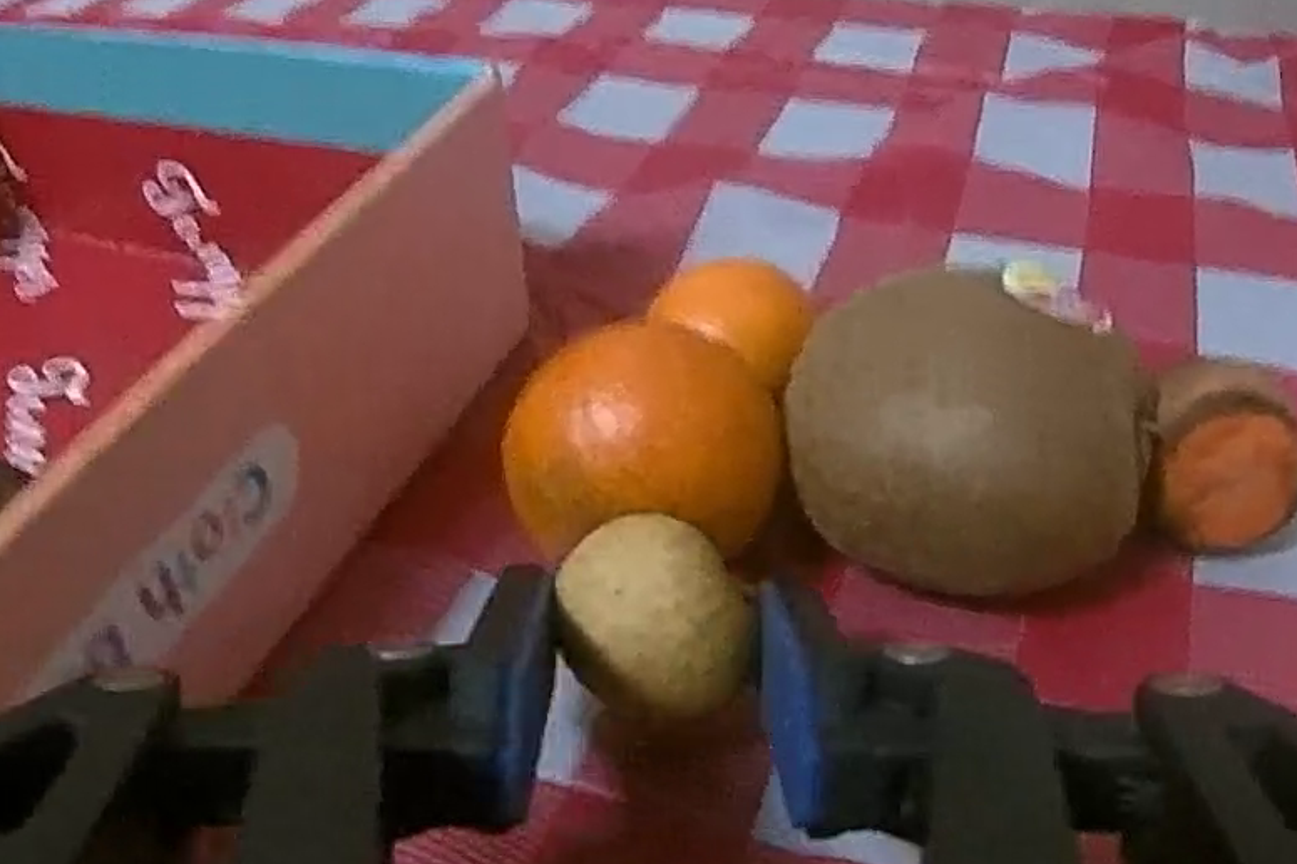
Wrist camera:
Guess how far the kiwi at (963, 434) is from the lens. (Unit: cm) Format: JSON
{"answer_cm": 17}

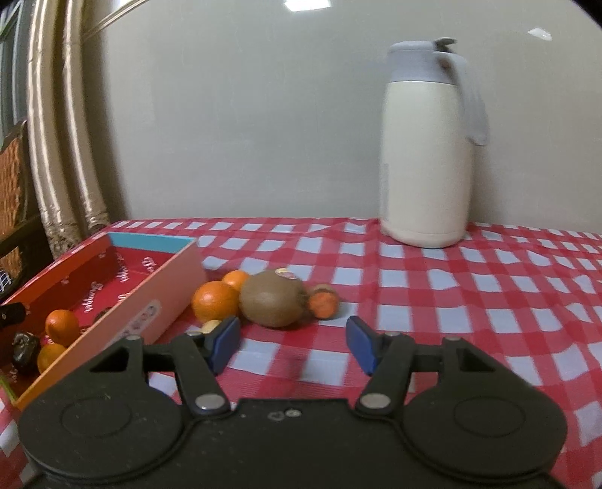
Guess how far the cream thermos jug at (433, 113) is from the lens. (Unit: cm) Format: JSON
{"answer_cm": 26}

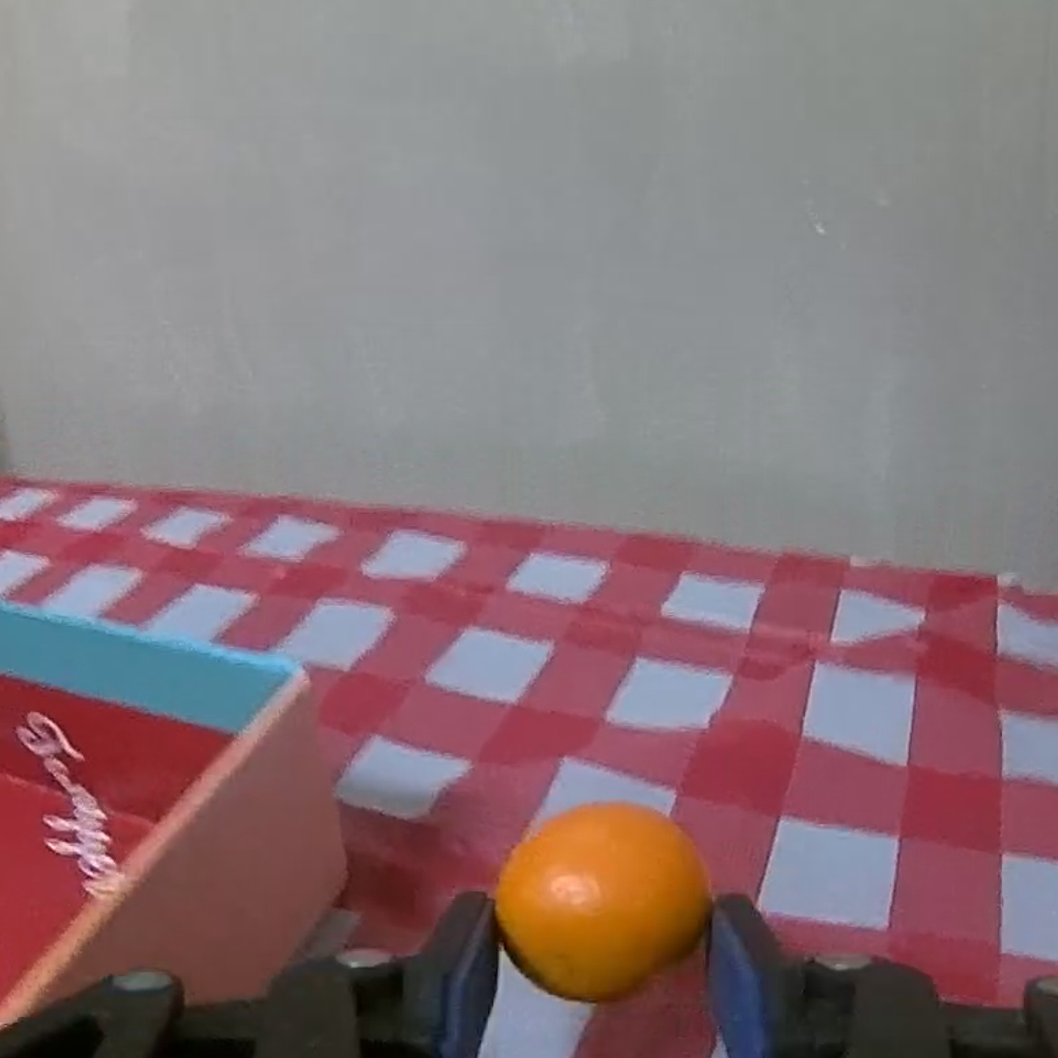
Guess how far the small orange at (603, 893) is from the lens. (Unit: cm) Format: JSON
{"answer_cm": 13}

